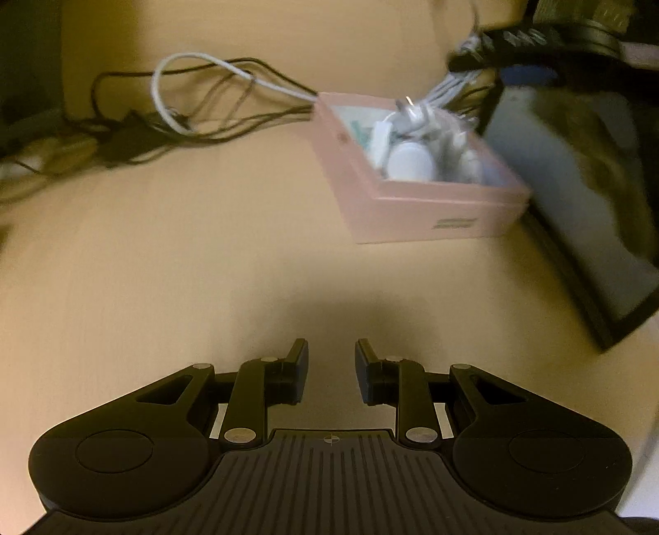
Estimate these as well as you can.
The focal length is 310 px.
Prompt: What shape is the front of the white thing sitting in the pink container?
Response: Round

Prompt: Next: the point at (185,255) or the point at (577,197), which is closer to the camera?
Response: the point at (185,255)

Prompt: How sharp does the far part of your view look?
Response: Somewhat blurry

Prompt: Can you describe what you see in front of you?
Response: My black gripper is open above a pale wooden surface with a pink box of white items, some tangled cables and a dark-framed object near the far edges.

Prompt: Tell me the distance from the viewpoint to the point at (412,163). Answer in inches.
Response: 12.2 in

